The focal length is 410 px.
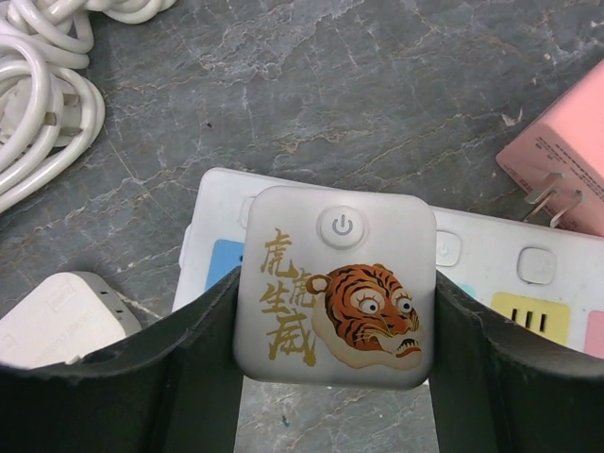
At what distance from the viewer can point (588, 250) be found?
0.503 feet

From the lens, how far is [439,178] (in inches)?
7.65

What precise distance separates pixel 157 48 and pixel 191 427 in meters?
0.20

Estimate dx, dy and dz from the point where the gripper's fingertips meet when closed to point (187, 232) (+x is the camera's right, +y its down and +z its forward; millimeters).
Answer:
(-63, -16, 34)

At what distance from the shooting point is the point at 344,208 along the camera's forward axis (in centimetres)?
11.5

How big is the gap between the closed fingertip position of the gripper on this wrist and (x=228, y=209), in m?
0.06

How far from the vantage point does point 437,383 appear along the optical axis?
12.0cm

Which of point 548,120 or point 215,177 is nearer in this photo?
point 548,120

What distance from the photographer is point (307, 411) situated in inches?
7.67

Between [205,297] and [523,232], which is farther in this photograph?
[523,232]

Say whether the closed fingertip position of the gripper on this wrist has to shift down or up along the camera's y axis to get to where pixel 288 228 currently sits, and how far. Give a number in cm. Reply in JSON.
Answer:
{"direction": "up", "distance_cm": 1.8}

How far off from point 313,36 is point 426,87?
0.06 m

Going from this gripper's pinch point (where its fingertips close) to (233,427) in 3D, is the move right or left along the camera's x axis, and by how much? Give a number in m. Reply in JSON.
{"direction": "left", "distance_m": 0.033}

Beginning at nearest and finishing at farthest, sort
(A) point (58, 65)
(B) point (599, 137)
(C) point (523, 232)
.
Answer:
(B) point (599, 137) < (C) point (523, 232) < (A) point (58, 65)

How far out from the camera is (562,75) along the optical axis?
0.620ft

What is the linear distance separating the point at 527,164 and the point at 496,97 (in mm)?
45

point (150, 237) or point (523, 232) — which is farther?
point (150, 237)

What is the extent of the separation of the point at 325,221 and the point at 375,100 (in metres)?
0.11

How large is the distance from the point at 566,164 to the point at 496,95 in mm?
65

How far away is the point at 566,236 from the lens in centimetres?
15.6

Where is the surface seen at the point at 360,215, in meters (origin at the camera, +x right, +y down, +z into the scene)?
(0.017, -0.003, 0.115)

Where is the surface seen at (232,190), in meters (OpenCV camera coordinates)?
(-0.029, -0.016, 0.180)

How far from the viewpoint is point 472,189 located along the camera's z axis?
191 mm

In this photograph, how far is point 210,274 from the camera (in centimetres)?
17.4

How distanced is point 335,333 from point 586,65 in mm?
187

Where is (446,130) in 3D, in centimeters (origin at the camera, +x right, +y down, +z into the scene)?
(7.2, -4.7, 19.6)

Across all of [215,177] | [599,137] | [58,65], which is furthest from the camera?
[58,65]
